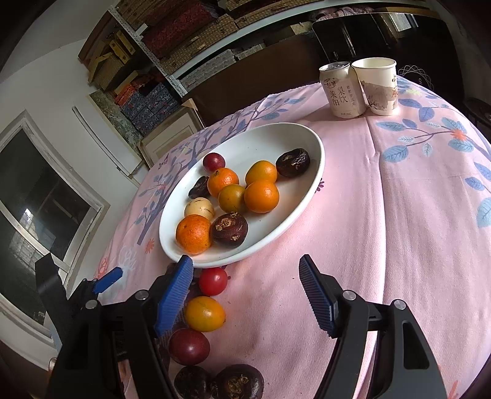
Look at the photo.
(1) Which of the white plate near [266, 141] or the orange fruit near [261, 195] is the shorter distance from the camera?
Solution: orange fruit
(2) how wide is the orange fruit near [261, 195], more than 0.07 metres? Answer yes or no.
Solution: No.
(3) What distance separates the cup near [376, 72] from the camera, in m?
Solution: 0.156
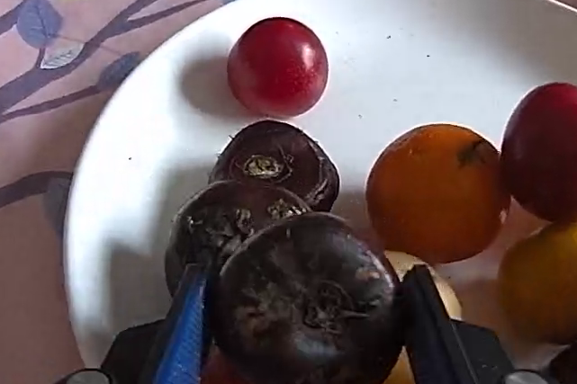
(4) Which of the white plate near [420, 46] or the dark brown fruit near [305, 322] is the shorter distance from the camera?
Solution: dark brown fruit
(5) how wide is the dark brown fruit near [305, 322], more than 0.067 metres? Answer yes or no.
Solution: No.
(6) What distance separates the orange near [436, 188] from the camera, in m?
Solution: 0.155
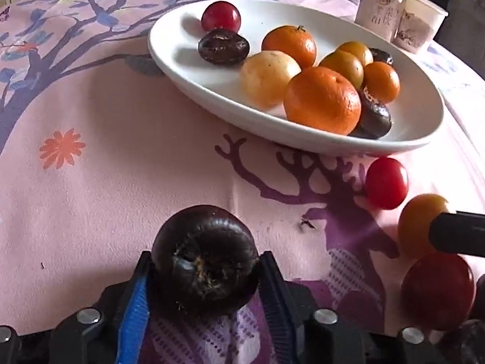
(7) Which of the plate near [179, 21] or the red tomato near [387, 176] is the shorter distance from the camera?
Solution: red tomato
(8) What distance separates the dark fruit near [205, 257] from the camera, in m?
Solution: 0.104
